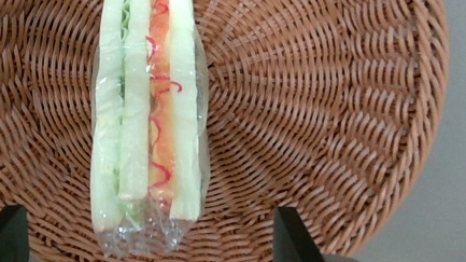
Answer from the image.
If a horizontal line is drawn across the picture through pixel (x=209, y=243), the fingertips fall above it.
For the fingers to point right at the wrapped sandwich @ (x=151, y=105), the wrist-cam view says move up.
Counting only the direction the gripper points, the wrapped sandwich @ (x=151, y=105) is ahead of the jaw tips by 1.4 inches.
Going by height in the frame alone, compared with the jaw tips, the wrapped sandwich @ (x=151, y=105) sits higher.
